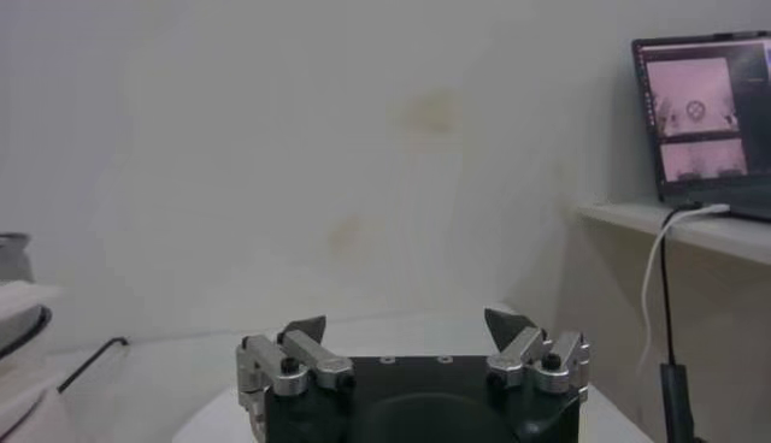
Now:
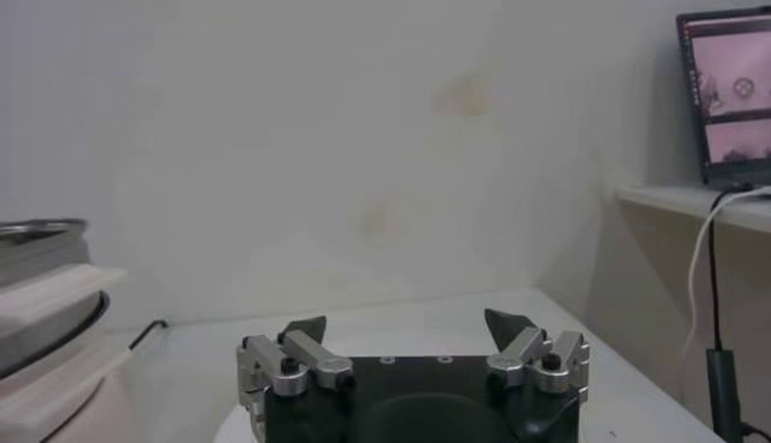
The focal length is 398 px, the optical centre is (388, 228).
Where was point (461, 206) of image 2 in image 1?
[428, 222]
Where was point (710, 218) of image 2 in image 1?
[661, 235]
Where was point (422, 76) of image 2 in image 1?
[388, 94]
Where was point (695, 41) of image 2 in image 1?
[650, 65]
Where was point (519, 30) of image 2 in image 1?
[483, 51]
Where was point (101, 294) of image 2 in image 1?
[43, 311]
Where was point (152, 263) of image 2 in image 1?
[113, 278]
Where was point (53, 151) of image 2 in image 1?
[10, 163]
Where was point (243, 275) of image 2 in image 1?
[208, 290]
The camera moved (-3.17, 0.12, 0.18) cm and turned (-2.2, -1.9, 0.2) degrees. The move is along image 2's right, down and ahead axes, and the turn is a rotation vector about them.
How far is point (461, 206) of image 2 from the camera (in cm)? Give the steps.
Same point in image 1: (428, 222)
Lens distortion: small
Corrected for the turn = (428, 222) rotated by (2.2, 1.9, -0.2) degrees = (441, 206)
Shift in x = 441 - 461 = -20 px
Pixels from centre = 441 - 388 = 53 px
Depth = (focal length * move right - pixels from centre * move ahead) / shift = (398 * (-3.17) - 53 * 0.18) / (-20) = (-1261.66 - 9.54) / (-20) = -1271.2 / (-20) = 63.6 cm
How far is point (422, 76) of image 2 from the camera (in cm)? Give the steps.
Same point in image 1: (388, 94)
Lens distortion: small
Corrected for the turn = (388, 94) rotated by (2.2, 1.9, -0.2) degrees = (401, 77)
Shift in x = 401 - 422 = -21 px
Pixels from centre = 401 - 388 = 13 px
Depth = (focal length * move right - pixels from centre * move ahead) / shift = (398 * (-3.17) - 13 * 0.18) / (-21) = (-1261.66 - 2.34) / (-21) = -1264 / (-21) = 60.2 cm
